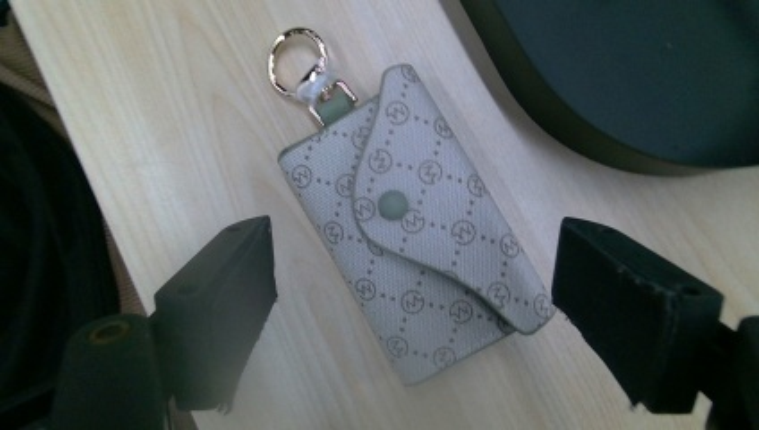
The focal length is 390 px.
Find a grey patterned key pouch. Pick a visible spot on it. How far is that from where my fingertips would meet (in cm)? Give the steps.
Where the fingertips would meet: pixel (409, 237), depth ~ 11.2 cm
Grey patterned key pouch: pixel (417, 237), depth ~ 13.5 cm
Ahead = object depth - fingertip depth = 13.5 - 11.2 = 2.3 cm
Right of the fingertips ~ 0.5 cm
Down from the fingertips ~ 0.1 cm
Distance = sqrt(ahead**2 + right**2 + down**2) = sqrt(2.3**2 + 0.5**2 + 0.1**2) = 2.4 cm
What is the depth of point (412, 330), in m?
0.142
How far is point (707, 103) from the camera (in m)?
0.151
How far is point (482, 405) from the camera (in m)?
0.160
